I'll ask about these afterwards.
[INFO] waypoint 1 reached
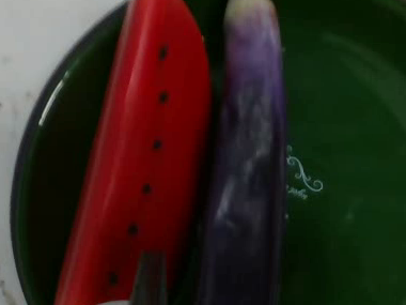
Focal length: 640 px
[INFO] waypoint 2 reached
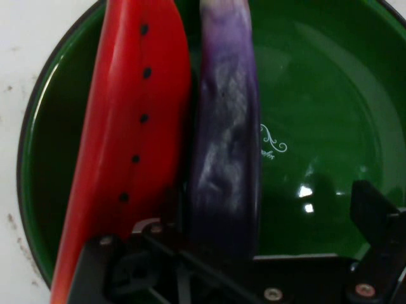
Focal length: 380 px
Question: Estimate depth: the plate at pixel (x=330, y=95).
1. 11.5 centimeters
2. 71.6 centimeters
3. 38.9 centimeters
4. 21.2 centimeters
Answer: 4

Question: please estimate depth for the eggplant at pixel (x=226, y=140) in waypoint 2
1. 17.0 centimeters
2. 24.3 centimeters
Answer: 1

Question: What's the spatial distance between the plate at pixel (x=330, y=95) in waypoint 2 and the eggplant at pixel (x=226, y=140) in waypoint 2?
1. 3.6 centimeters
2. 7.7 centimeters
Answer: 2

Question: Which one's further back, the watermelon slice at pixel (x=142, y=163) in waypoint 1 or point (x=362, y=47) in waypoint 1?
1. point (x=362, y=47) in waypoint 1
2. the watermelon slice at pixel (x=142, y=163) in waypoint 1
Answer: 1

